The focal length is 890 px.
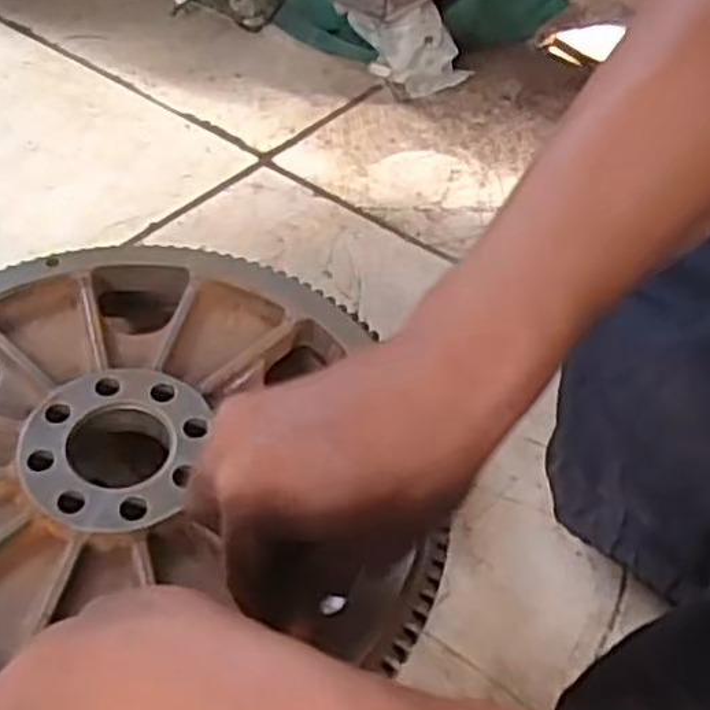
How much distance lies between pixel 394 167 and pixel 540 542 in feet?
1.132

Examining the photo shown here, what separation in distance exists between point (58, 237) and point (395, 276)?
9.49 inches

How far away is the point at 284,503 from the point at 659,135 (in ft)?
0.592

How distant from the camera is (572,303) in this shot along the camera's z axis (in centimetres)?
31.7

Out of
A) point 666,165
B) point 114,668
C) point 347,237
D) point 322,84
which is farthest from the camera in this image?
point 322,84

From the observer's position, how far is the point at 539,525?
49.9 cm

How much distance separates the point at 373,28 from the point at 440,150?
116 millimetres

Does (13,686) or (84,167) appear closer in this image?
(13,686)

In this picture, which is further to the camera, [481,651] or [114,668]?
[481,651]

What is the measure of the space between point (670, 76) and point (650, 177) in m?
0.035

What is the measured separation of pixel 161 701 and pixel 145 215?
1.519ft

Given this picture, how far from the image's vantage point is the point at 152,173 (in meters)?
0.673

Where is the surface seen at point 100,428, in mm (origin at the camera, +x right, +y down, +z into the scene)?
(-134, 38, 464)

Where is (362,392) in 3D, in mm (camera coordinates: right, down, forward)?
(2, 13, 326)

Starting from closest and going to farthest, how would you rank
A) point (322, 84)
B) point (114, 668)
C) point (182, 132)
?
1. point (114, 668)
2. point (182, 132)
3. point (322, 84)

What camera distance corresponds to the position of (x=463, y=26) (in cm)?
80.6

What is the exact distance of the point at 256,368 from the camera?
0.497 m

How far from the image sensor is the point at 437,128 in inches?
30.36

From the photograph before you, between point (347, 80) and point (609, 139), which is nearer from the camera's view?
point (609, 139)

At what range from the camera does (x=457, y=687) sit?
0.433 metres

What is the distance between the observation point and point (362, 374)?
33.2 cm

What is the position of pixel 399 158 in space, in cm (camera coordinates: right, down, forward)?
(3.7, -16.4, 73.2)

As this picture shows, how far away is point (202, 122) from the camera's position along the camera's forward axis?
73.7cm
